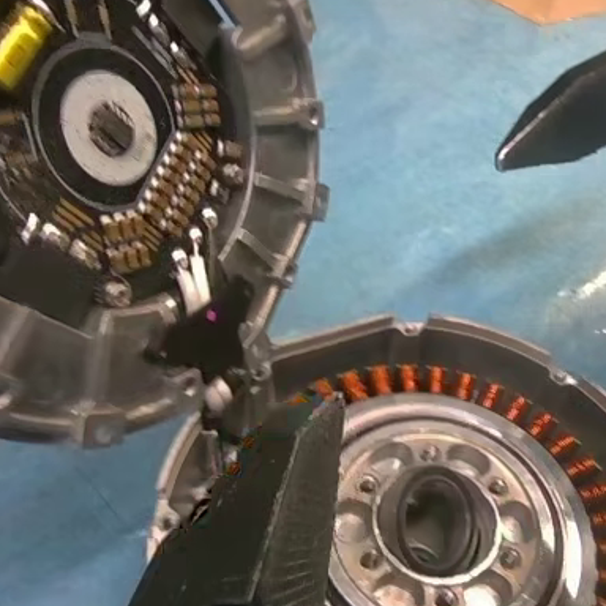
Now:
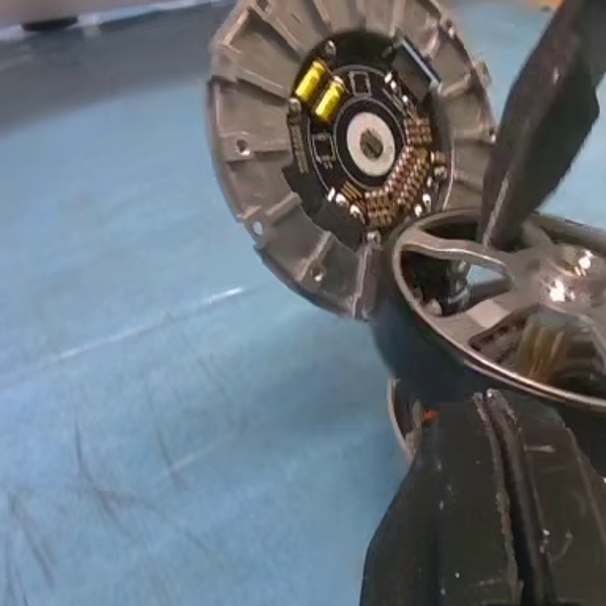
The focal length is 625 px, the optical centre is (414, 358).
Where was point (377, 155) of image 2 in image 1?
[124, 149]
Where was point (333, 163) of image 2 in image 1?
[33, 167]
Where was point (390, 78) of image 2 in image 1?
[148, 8]
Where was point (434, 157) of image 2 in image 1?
[224, 148]
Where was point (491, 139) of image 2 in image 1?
[311, 123]
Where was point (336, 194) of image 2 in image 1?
[42, 225]
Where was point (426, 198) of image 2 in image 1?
[209, 214]
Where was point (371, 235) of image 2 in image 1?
[114, 290]
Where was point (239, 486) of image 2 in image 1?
out of view
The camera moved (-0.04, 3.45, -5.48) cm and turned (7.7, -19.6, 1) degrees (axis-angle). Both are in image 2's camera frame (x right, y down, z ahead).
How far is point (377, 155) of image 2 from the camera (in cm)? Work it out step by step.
In image 1: (124, 149)
Lens distortion: small
Without the rotation = (124, 149) rotated by (-7.7, 19.6, -1) degrees = (359, 256)
Shift in y = 256 - 155 = 101 px
Pixels from centre = 256 - 358 = -102 px
Depth = (focal length * move down - pixels from centre * move ahead) / shift = (625 * 3.45 - (-102) * (-5.48)) / 101 = (2156.25 - 558.96) / 101 = 1597.29 / 101 = 15.8 cm
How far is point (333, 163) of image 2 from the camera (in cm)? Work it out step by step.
In image 1: (33, 167)
Lens distortion: too large to triangulate
Depth by eye: about 14.9 cm
